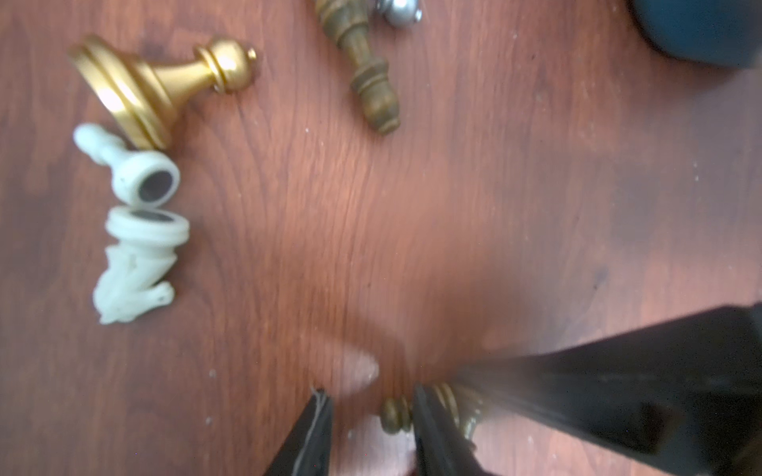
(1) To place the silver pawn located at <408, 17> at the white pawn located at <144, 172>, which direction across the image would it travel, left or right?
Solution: left
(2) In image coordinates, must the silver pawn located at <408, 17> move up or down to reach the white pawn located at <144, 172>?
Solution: down
